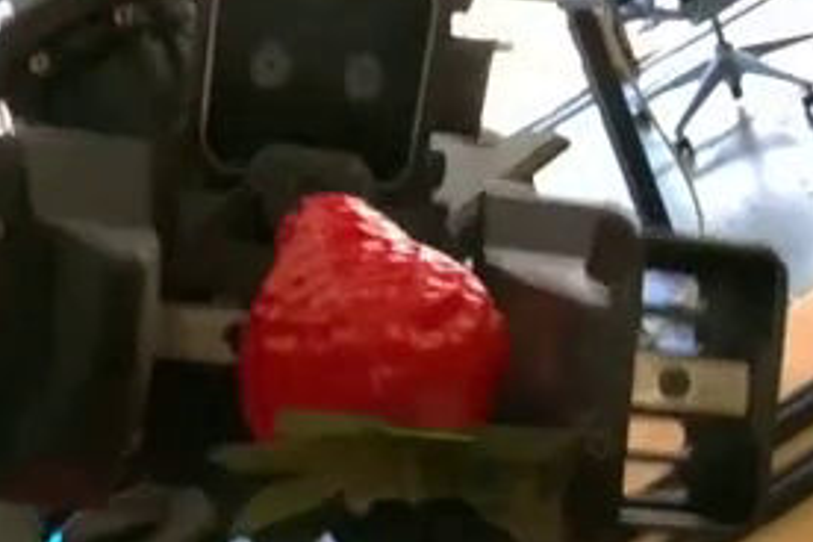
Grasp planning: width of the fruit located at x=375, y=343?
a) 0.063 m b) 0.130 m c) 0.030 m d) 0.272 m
c)
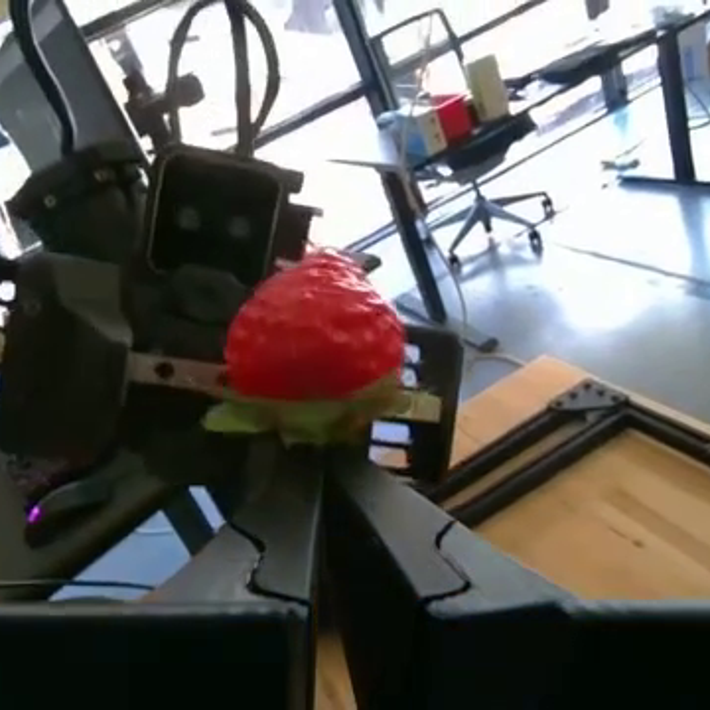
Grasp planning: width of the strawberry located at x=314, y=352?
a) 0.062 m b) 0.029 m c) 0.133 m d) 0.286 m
b)
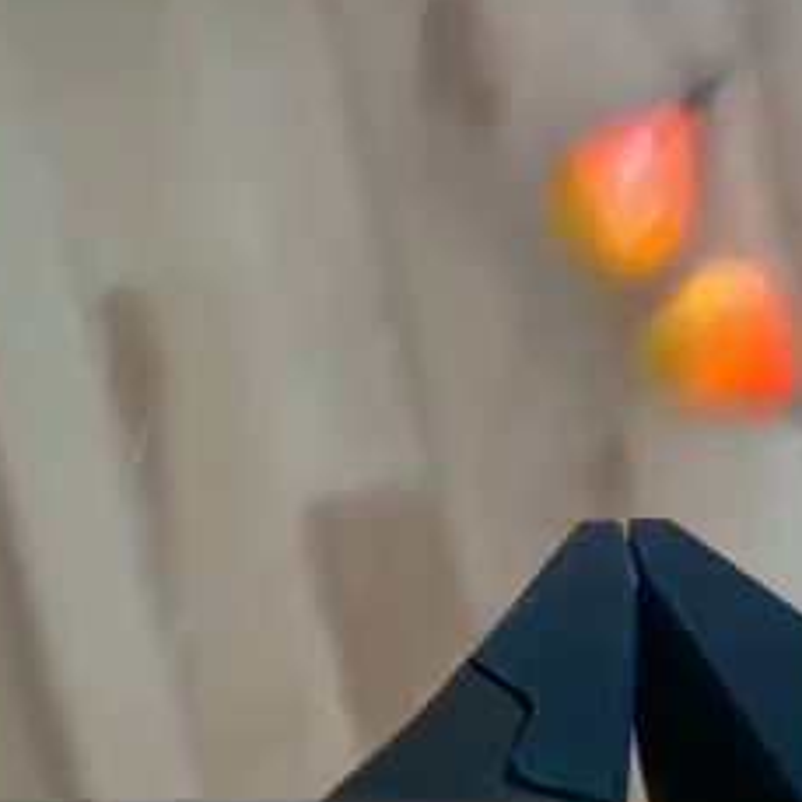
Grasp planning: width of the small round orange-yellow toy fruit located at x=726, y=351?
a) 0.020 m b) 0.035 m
b)
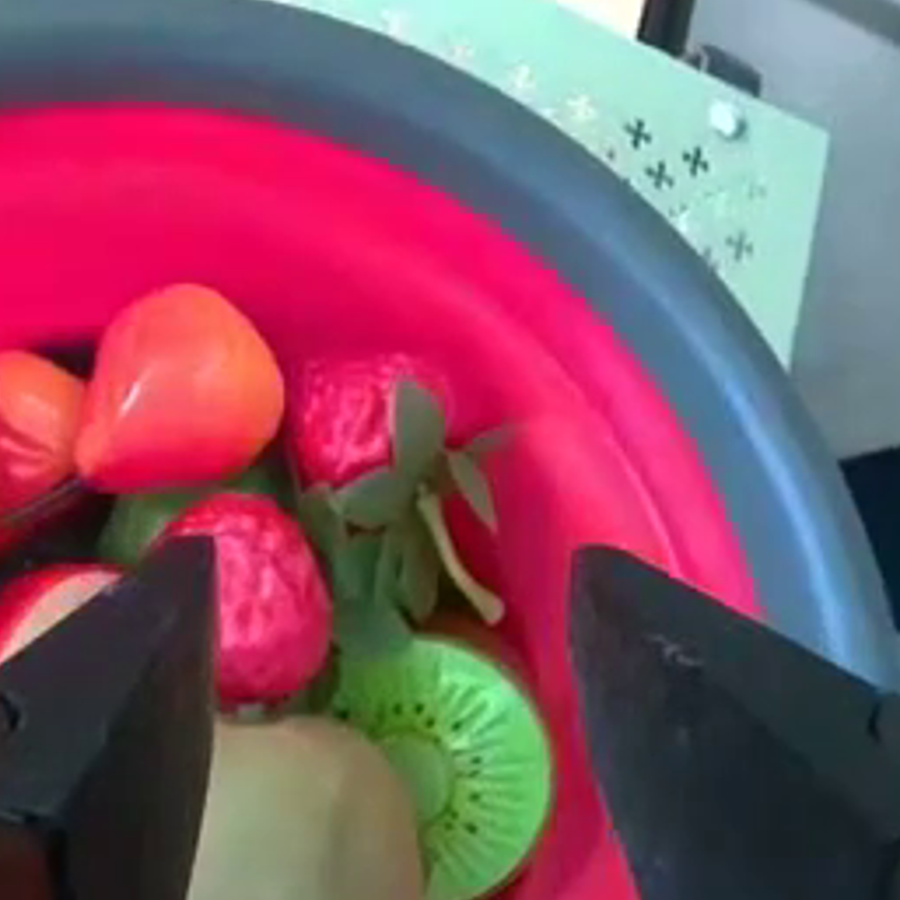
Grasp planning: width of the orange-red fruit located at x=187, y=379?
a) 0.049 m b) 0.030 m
b)
